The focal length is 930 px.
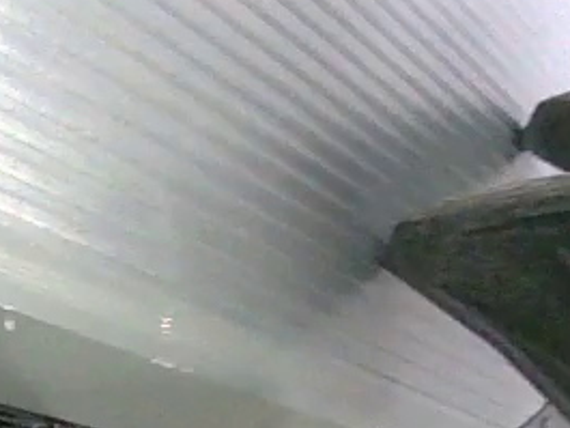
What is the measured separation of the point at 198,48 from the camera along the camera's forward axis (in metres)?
0.150

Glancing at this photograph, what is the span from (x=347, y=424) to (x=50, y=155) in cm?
7.9

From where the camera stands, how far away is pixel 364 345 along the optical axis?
0.179 metres

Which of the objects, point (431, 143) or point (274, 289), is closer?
point (274, 289)

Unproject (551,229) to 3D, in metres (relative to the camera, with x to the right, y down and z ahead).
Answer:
(0.044, 0.003, 0.157)

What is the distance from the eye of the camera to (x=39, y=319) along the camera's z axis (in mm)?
122

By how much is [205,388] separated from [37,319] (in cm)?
3.5

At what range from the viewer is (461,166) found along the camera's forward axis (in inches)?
8.31

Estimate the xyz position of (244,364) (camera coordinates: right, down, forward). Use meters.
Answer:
(-0.007, 0.025, 0.153)

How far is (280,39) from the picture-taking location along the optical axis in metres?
0.165

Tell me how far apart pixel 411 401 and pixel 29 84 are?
105mm

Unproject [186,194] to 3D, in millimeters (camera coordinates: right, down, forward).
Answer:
(-16, -3, 146)

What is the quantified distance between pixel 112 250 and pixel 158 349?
1.7cm

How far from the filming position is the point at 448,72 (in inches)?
8.21

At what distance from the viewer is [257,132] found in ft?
0.523

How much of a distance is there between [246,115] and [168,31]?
0.067 ft

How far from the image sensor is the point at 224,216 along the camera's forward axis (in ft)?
0.498

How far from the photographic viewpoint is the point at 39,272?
123mm

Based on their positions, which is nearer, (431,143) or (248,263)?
(248,263)
